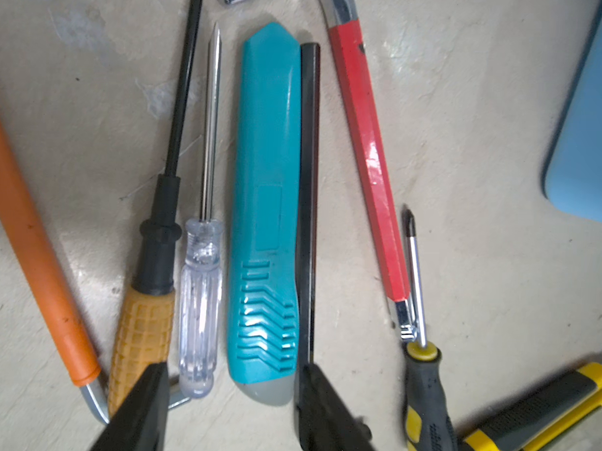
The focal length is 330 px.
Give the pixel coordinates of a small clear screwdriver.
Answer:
[203, 293]

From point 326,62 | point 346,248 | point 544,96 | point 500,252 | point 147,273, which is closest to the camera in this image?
point 147,273

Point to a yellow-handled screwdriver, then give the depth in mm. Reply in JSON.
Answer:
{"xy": [144, 335], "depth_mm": 118}

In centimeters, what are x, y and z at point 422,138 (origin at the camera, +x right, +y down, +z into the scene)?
(5.7, -4.1, 17.4)

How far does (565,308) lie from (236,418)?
0.231m

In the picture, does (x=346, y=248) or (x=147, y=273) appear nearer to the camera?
(x=147, y=273)

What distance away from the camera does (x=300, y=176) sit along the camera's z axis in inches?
5.51

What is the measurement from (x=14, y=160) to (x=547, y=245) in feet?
0.938

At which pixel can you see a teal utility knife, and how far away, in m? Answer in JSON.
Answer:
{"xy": [264, 217], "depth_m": 0.134}

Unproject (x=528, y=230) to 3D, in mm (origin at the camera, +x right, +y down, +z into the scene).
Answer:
(130, 1, 228)

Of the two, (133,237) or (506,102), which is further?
(506,102)

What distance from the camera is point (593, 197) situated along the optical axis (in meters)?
0.192

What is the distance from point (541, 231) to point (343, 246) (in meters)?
0.136

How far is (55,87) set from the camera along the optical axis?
97 mm

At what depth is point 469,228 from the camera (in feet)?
0.677

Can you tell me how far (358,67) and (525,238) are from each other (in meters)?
0.156

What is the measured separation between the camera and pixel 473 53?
0.567 feet

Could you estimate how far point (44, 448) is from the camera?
133 mm

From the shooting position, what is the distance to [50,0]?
9.0cm

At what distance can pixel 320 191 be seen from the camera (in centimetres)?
15.8
